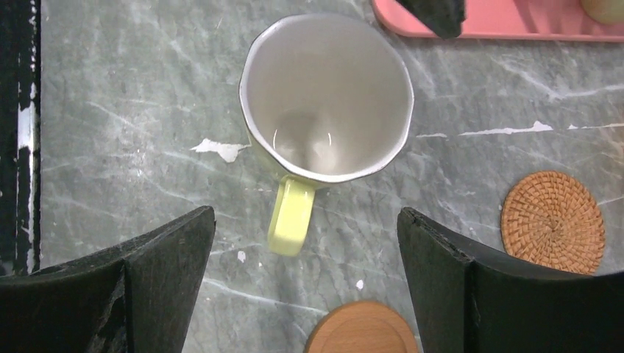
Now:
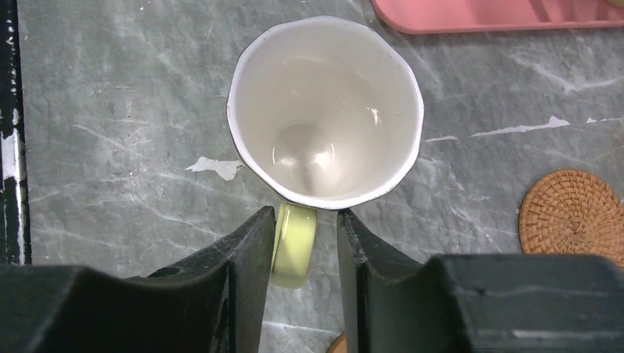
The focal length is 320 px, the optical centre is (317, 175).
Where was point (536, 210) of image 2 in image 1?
[517, 207]
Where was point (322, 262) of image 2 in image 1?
[314, 244]
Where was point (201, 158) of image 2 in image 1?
[205, 140]
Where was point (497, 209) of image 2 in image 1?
[481, 204]
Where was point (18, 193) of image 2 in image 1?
[31, 162]
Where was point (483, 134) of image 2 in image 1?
[471, 133]
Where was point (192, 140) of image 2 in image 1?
[197, 122]
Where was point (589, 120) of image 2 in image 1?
[570, 126]
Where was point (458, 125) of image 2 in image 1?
[448, 124]
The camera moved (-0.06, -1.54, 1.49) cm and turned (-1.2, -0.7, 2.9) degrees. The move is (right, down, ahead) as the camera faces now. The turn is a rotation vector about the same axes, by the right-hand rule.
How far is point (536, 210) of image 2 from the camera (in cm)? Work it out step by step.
Same point in image 1: (517, 207)
Lens distortion: small
Without the rotation = (517, 207) rotated by (1.2, 0.7, -2.9) degrees = (523, 190)
Disparity in y = 190 - 210 = -20 px
Pixels from centre = 190 - 175 = 15 px
Depth = (focal length * move down - pixels from centre * move ahead) / disparity = (320 * (-1.54) - 15 * 1.49) / (-20) = (-492.8 - 22.35) / (-20) = -515.15 / (-20) = 25.8 cm
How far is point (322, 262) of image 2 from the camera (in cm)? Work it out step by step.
Same point in image 1: (314, 244)
Lens distortion: small
Without the rotation = (314, 244) rotated by (1.2, 0.7, -2.9) degrees = (321, 237)
Disparity in y = 237 - 262 = -25 px
Pixels from centre = 237 - 175 = 62 px
Depth = (focal length * move down - pixels from centre * move ahead) / disparity = (320 * (-1.54) - 62 * 1.49) / (-25) = (-492.8 - 92.38) / (-25) = -585.18 / (-25) = 23.4 cm
